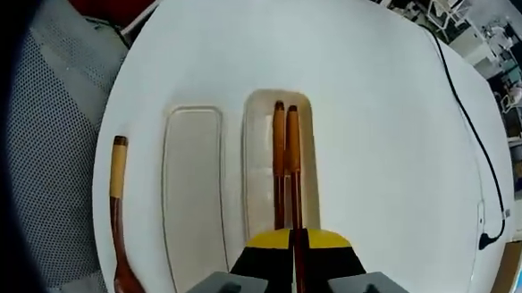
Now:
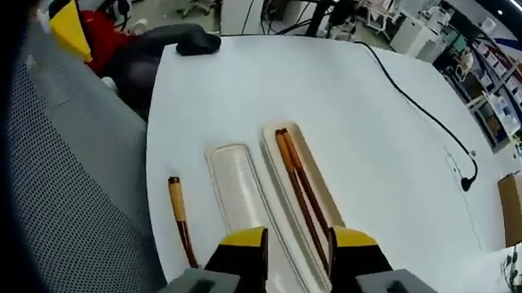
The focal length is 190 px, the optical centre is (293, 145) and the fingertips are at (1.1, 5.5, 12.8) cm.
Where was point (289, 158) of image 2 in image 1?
[283, 144]
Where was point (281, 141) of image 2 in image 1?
[279, 118]
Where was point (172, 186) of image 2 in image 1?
[116, 148]
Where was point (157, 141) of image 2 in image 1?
[125, 83]
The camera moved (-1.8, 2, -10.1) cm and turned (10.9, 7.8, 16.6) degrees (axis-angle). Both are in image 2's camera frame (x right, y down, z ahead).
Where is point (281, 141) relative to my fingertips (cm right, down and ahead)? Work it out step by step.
Same point in image 1: (279, 118)
Lens distortion: small
Without the rotation = (279, 118) rotated by (-10.9, -7.8, -16.6) degrees = (251, 163)
Shift in x = 251 - 281 = -30 px
Pixels from centre = 251 - 293 = -42 px
Depth = (focal length * move right - pixels from centre * move ahead) / shift = (190 * (-1.8) - (-42) * (-10.1)) / (-30) = (-342 - 424.2) / (-30) = -766.2 / (-30) = 25.5 cm
Right of the camera = (x - centre x) * depth / focal length = (281 - 293) * 25.5 / 190 = -1.6 cm
Down from the camera = (y - centre y) * depth / focal length = (141 - 145) * 25.5 / 190 = -0.5 cm
Offset = (right, down, depth) - fingertips = (-1.6, -0.5, 25.5) - (1.1, 5.5, 12.8) = (-2.7, -6.0, 12.7) cm
Would closing now pinch that exact spot? no
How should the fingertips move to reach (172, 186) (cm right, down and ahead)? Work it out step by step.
Same point in image 1: (116, 148)
Lens distortion: too large to triangulate
Depth by eye: about 18.6 cm
Right of the camera: about -14.3 cm
Down from the camera: about 4.9 cm
Offset = (right, down, depth) - fingertips = (-14.3, 4.9, 18.6) - (1.1, 5.5, 12.8) = (-15.4, -0.6, 5.8) cm
Would closing now pinch that exact spot? no
